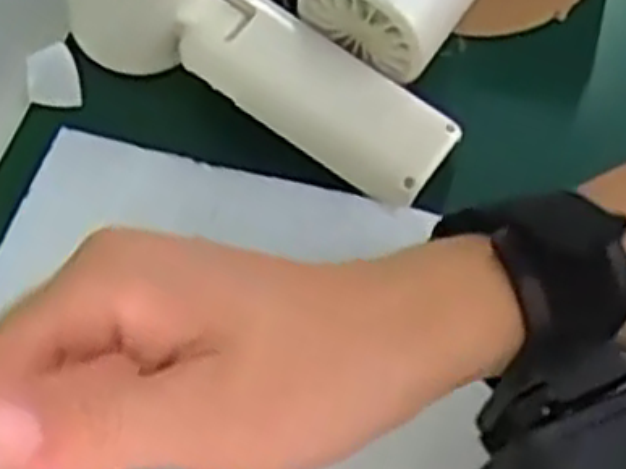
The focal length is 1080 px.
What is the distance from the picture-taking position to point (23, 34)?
442 millimetres

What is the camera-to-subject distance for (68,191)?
0.473 metres

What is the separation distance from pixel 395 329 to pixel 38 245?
27.0 centimetres

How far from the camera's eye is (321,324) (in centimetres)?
24.7

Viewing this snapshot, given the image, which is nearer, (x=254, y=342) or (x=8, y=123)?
(x=254, y=342)

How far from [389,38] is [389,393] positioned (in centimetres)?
17.6

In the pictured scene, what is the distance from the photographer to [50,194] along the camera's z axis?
0.476 metres

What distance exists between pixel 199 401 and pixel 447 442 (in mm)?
131

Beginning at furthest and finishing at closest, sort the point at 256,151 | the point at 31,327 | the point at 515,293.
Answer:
the point at 256,151 → the point at 515,293 → the point at 31,327

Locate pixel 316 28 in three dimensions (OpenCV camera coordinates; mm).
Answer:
(1, -78, 407)

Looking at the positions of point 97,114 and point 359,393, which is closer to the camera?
point 359,393

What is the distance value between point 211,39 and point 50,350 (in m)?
0.185

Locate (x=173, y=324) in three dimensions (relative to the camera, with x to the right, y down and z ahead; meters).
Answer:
(-0.030, 0.020, 0.236)

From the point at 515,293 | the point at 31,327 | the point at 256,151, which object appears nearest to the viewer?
the point at 31,327

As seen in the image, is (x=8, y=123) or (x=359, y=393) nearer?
(x=359, y=393)

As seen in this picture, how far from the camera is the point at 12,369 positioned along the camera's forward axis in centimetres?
23.7

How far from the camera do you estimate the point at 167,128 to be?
1.322 feet

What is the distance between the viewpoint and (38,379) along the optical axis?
23.9cm

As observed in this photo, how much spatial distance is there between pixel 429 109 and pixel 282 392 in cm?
18.4

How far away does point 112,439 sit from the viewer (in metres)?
0.220

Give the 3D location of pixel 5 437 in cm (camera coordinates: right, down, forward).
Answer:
(-5.9, 3.9, 20.7)

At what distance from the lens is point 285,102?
38.7cm

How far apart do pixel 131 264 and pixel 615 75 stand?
0.853ft
